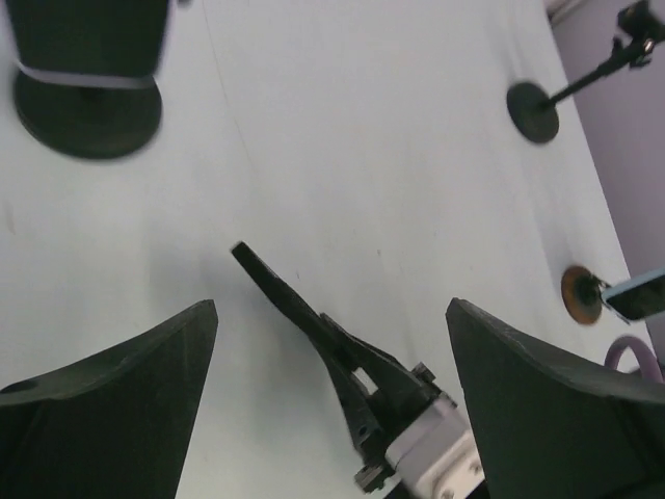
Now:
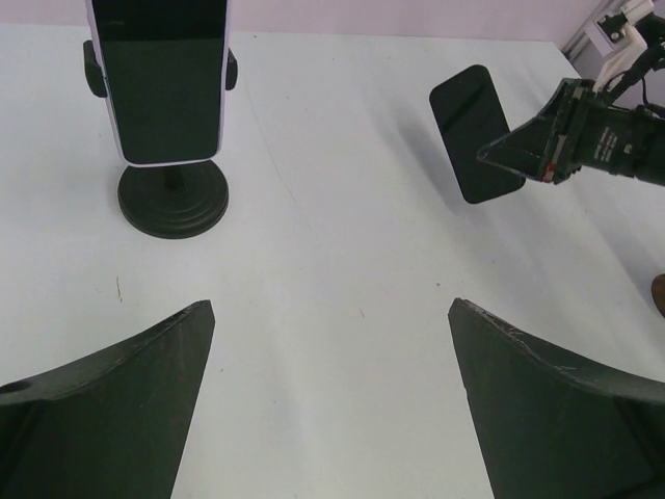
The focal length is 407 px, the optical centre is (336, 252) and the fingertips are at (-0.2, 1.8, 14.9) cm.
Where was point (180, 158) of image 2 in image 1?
[98, 71]
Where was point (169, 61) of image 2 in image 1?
out of view
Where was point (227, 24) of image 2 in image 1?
out of view
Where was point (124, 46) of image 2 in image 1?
out of view
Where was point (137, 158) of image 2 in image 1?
[38, 62]
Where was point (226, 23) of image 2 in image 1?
out of view
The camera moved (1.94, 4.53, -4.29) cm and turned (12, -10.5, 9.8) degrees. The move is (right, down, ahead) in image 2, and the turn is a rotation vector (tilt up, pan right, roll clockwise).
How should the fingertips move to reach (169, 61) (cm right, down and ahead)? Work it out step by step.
Match in image 1: out of view, so can't triangulate
Depth ~ 25.2 cm
Right of the camera ~ -10.4 cm
Down from the camera ~ -12.0 cm
Offset = (right, down, depth) - fingertips = (-10.4, -12.0, 25.2) - (-0.2, 1.8, 14.9) = (-10.2, -13.8, 10.3) cm
Is that point where the fingertips would close? no
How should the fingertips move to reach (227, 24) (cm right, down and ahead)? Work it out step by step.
Match in image 1: out of view, so can't triangulate
Depth ~ 24.6 cm
Right of the camera ~ -6.7 cm
Down from the camera ~ -14.0 cm
Offset = (right, down, depth) - fingertips = (-6.7, -14.0, 24.6) - (-0.2, 1.8, 14.9) = (-6.5, -15.8, 9.7) cm
Is that point where the fingertips would close? no
